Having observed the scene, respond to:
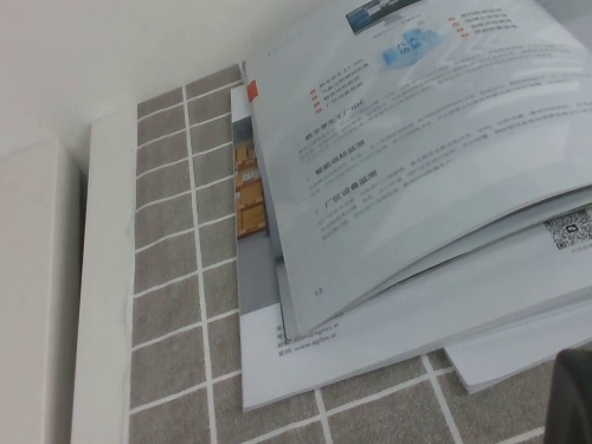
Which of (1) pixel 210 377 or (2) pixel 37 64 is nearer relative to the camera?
(1) pixel 210 377

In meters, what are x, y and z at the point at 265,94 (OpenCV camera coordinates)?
(-0.020, -0.086, 0.483)

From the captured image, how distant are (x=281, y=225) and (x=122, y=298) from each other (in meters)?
0.10

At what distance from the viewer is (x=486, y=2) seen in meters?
0.44

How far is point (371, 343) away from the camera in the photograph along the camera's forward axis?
0.992 feet

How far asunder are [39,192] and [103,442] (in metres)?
0.24

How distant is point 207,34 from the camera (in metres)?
0.53

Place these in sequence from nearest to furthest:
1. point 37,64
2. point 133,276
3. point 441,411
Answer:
point 441,411, point 133,276, point 37,64

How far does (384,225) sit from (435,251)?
0.03 metres

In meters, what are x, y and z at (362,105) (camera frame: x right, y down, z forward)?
(0.038, -0.066, 0.402)

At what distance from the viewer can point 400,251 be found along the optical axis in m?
0.32

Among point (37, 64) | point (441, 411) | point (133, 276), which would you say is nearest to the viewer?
point (441, 411)

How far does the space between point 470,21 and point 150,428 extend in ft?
0.94

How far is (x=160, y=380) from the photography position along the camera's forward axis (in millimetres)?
334

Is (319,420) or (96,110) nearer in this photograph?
(319,420)

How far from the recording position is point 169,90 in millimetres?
553

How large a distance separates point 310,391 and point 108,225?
204 mm

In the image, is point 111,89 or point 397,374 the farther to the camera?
point 111,89

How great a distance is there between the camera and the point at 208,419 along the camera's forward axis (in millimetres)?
307

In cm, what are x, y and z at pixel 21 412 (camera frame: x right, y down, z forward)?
(-13.3, 9.3, 35.5)

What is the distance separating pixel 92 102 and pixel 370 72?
0.23m

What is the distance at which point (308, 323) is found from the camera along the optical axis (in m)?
0.32

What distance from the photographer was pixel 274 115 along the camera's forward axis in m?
0.46
